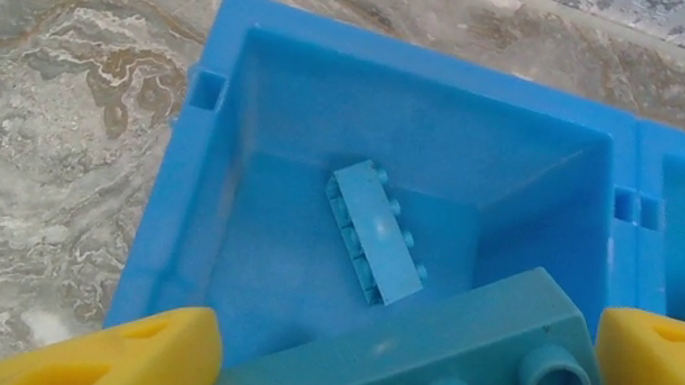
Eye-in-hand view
<question>How much lateral travel brings the tool tip in line with the light blue lego @ column 392, row 368, in cm? Reply in plain English.</question>
<answer>Maybe 0.2 centimetres left.</answer>
<question>please estimate depth for the light blue lego @ column 392, row 368
I need it in cm. Reply in plain English.</question>
<answer>Roughly 7.3 centimetres.</answer>
